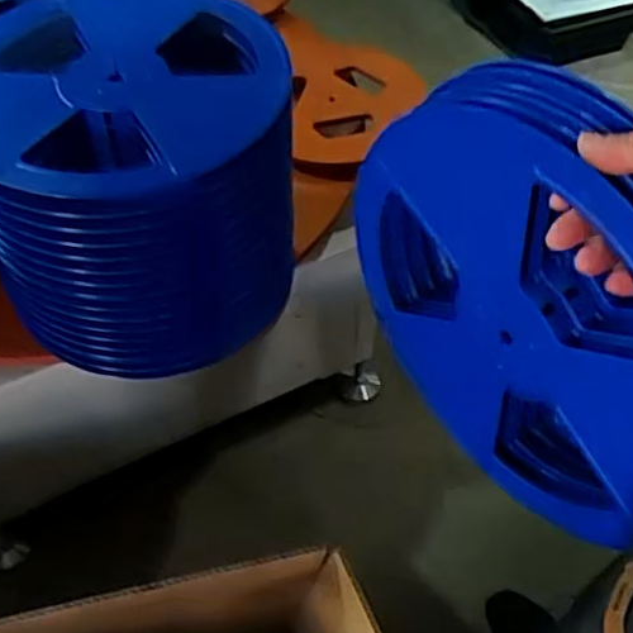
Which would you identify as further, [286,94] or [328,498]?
[328,498]

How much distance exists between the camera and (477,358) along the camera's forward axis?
588 millimetres

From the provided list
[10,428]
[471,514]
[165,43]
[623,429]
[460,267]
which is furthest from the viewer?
[471,514]

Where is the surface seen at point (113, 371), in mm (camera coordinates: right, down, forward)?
(-215, 58, 823)

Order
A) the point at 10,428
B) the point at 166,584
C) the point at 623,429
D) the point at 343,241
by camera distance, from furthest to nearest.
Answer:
the point at 343,241 > the point at 10,428 > the point at 166,584 > the point at 623,429

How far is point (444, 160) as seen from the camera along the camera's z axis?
51.0 centimetres

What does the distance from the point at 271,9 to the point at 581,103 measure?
108.7cm

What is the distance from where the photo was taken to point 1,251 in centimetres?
71.7

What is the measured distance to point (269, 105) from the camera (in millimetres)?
709

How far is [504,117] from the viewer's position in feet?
1.453

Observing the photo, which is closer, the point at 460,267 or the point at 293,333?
the point at 460,267

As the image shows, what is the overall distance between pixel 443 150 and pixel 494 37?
6.599ft

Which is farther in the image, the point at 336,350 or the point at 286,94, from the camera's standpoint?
the point at 336,350

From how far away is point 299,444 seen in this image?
4.530 ft

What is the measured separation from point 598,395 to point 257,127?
0.368 m

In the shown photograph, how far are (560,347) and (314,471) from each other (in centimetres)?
91.0

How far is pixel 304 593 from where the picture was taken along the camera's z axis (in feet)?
2.593

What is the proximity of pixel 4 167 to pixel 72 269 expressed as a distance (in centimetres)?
10.8

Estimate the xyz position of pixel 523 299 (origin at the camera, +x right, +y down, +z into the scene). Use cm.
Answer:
(13.2, -1.1, 50.9)

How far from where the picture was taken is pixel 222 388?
1216mm

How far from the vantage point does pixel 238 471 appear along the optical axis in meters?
1.347

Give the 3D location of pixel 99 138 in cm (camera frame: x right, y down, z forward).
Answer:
(-19.9, -16.3, 71.7)

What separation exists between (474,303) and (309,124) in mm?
616
